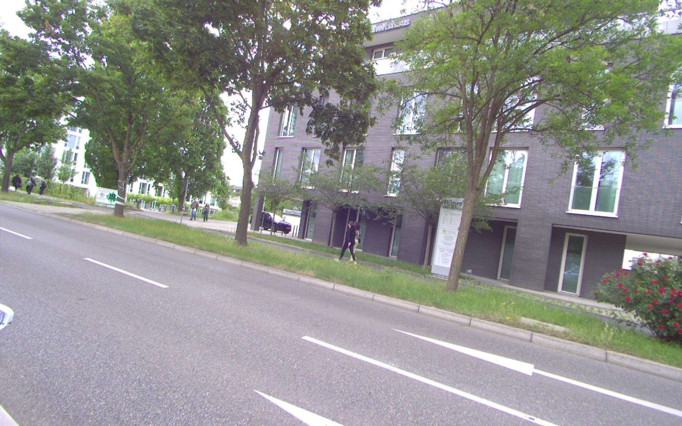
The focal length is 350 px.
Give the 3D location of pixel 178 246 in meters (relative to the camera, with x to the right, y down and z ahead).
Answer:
(-5.16, 0.72, 10.99)

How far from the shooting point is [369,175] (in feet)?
53.7

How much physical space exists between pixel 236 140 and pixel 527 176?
12.7 metres

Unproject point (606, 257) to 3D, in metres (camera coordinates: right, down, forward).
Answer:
(11.37, 1.47, 15.08)

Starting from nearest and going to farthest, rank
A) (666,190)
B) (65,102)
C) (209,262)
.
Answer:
(209,262) → (666,190) → (65,102)

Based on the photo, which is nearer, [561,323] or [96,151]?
[561,323]

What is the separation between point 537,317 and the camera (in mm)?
7224

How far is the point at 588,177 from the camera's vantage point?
18954 mm

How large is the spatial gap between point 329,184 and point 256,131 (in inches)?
182

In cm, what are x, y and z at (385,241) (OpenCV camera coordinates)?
(261, 113, 2134)

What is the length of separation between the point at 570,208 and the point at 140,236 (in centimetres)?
1698

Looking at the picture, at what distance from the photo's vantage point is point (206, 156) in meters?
35.7

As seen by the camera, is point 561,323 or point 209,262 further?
point 209,262

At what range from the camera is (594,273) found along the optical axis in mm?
15257

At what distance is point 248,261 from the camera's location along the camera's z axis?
9587 mm

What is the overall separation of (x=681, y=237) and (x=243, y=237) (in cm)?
1595

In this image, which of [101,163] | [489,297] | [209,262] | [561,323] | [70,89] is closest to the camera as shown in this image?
[561,323]

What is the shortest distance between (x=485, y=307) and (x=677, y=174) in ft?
38.3

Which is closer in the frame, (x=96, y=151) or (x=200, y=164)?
(x=96, y=151)

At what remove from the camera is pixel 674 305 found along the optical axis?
19.7ft

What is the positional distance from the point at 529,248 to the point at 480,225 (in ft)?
12.5

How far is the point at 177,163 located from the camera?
1321 inches

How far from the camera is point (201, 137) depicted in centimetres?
3372
